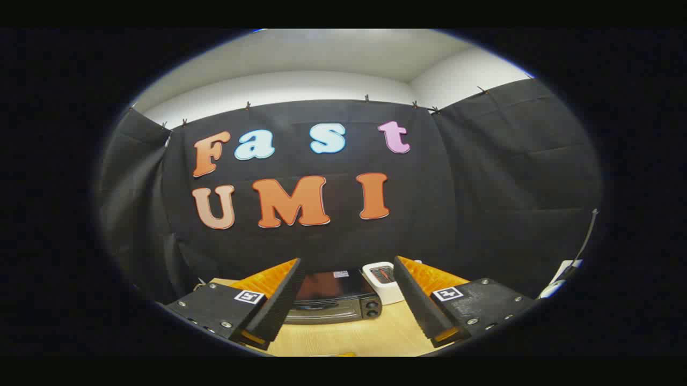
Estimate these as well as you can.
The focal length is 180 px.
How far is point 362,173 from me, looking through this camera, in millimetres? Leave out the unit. 1009
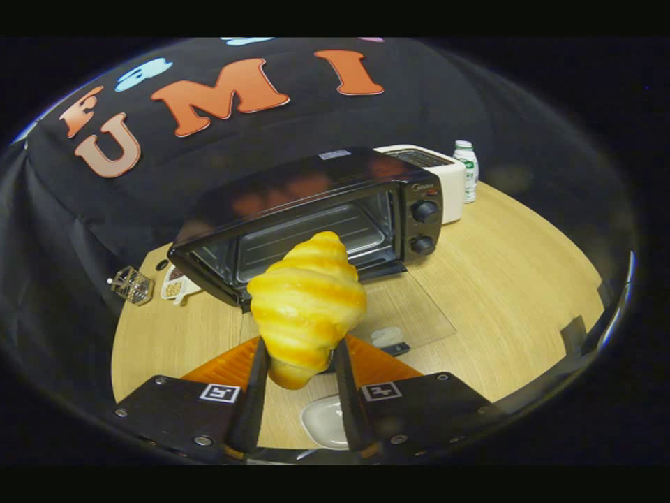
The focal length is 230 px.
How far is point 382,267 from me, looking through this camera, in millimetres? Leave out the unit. 358
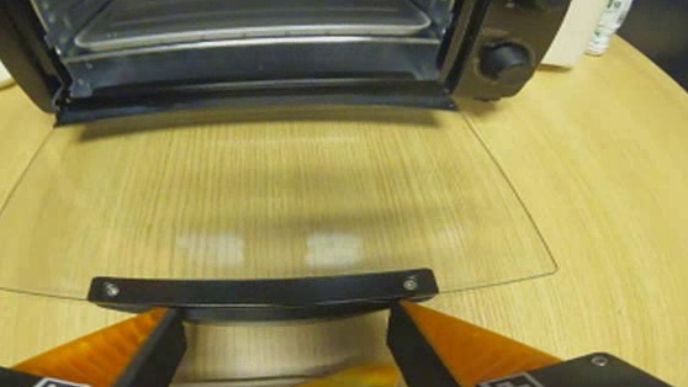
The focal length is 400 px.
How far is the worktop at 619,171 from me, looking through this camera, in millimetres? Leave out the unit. 290
